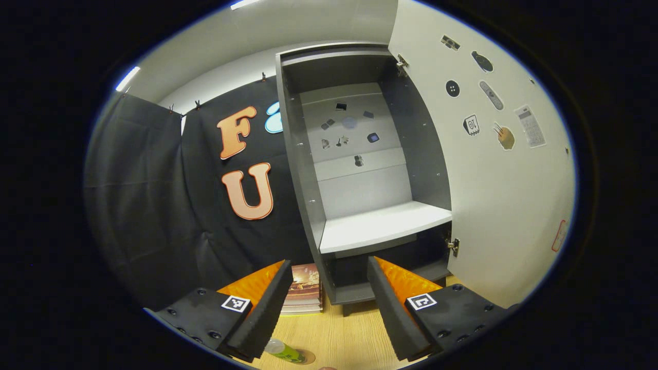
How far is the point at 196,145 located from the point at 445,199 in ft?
4.31

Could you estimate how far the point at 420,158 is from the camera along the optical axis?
0.47 metres

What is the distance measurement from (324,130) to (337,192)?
0.29 m

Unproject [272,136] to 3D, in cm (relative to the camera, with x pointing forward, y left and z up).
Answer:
(82.4, 30.3, 30.9)

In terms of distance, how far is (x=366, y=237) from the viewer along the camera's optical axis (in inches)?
13.28

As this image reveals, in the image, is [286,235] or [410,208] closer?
[410,208]

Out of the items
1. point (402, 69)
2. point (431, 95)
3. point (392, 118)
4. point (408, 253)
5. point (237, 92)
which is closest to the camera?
point (431, 95)

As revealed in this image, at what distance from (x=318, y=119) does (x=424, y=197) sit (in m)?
0.54

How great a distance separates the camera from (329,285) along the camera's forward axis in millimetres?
340

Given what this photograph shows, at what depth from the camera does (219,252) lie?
0.81 metres

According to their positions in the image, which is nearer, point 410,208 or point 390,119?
point 410,208

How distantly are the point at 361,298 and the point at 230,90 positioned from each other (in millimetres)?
1431

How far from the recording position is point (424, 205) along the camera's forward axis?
47.7 cm

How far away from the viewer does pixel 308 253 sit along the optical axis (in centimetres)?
83.1

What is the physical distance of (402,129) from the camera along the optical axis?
0.55 m

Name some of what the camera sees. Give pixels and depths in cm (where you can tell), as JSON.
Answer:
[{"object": "bottle", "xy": [282, 350]}, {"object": "cabinet", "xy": [360, 169], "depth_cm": 61.8}, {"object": "desk", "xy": [349, 339]}, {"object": "coaster", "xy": [307, 358]}]

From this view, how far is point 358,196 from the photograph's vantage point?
24.52 inches

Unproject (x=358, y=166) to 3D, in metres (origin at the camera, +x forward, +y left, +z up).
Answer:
(0.618, -0.115, 0.087)
